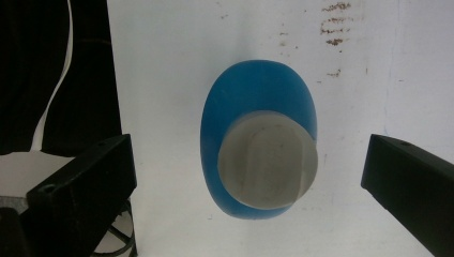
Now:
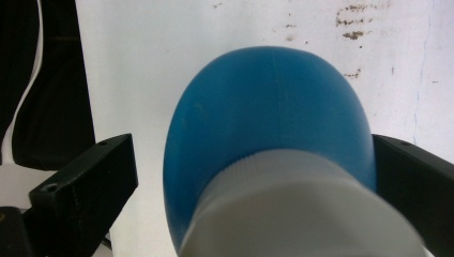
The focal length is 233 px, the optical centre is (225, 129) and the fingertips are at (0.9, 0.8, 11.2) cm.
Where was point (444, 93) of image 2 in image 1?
[408, 90]
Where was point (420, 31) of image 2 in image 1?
[388, 39]
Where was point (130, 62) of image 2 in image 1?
[151, 63]
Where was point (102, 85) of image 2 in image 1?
[128, 82]
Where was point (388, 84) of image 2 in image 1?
[363, 82]
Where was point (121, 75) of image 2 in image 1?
[144, 73]
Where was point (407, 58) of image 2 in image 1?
[378, 61]
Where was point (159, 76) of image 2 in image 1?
[175, 75]
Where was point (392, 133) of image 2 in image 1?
[367, 123]
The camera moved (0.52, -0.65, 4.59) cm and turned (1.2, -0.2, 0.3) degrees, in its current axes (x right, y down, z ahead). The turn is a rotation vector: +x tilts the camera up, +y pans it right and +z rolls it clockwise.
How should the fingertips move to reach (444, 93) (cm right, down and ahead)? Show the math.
Match in image 1: (408, 90)
Lens distortion: small
Without the rotation = (408, 90) rotated by (-1.2, 0.2, -0.3) degrees = (409, 94)
Shift in x = 409 − 444 = -35 px
Pixels from centre = 409 − 225 = 184 px
Depth = (focal length × move right − pixels from centre × move ahead) ÷ shift = (233 × 0.52 − 184 × 4.59) ÷ (-35) = (121.16 − 844.56) ÷ (-35) = -723.4 ÷ (-35) = 20.7 cm
Right of the camera = (x − centre x) × depth ÷ focal length = (444 − 225) × 20.7 ÷ 233 = 19.5 cm
Down from the camera = (y − centre y) × depth ÷ focal length = (93 − 129) × 20.7 ÷ 233 = -3.2 cm
From the fingertips = (right, down, depth) − fingertips = (19.5, -3.2, 20.7) − (0.9, 0.8, 11.2) = (18.6, -4.0, 9.5) cm
Between the fingers? no
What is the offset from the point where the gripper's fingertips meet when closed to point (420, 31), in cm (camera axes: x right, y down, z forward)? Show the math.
Match in image 1: (388, 39)
Lens distortion: small
Without the rotation = (388, 39) rotated by (-1.2, 0.2, -0.3) degrees = (387, 44)
Shift in x = 387 − 420 = -33 px
Pixels from centre = 387 − 225 = 162 px
Depth = (focal length × move right − pixels from centre × move ahead) ÷ shift = (233 × 0.52 − 162 × 4.59) ÷ (-33) = (121.16 − 743.58) ÷ (-33) = -622.42 ÷ (-33) = 18.9 cm
Right of the camera = (x − centre x) × depth ÷ focal length = (420 − 225) × 18.9 ÷ 233 = 15.8 cm
Down from the camera = (y − centre y) × depth ÷ focal length = (31 − 129) × 18.9 ÷ 233 = -7.9 cm
From the fingertips = (right, down, depth) − fingertips = (15.8, -7.9, 18.9) − (0.9, 0.8, 11.2) = (14.9, -8.7, 7.7) cm
Between the fingers? no
